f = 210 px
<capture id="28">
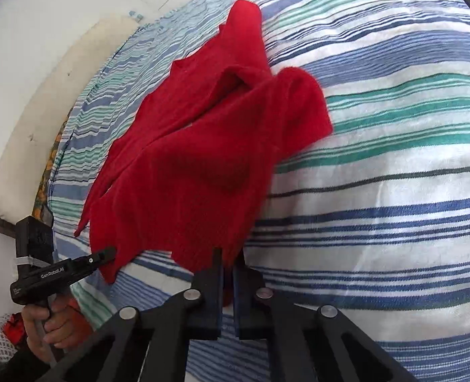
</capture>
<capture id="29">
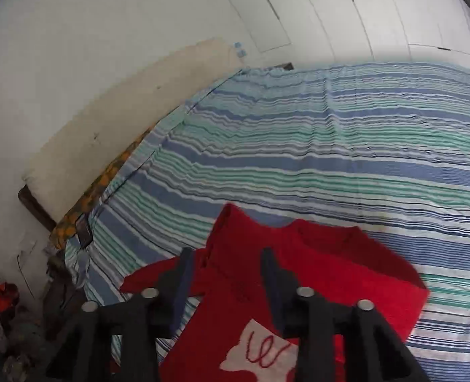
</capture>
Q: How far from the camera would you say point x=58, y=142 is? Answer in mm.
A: 635
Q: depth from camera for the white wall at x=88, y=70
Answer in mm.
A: 687
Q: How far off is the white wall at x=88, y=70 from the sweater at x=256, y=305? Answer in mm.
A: 1140
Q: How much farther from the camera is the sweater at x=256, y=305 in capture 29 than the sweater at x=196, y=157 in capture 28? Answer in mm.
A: 143
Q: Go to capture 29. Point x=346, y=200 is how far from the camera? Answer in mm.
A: 344
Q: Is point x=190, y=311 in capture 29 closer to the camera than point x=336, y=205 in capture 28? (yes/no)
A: no
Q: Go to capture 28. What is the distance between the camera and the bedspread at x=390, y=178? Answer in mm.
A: 77
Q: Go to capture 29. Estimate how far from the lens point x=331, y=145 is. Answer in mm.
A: 475
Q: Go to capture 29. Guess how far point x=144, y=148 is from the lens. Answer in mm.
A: 759
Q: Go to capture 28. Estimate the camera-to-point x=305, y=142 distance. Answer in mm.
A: 115
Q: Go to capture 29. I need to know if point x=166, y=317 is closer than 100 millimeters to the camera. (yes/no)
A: yes
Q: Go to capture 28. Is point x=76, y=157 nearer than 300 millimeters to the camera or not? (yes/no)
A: no
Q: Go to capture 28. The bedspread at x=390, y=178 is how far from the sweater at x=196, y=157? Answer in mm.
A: 118
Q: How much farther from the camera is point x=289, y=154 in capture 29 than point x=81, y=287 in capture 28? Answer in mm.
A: 247
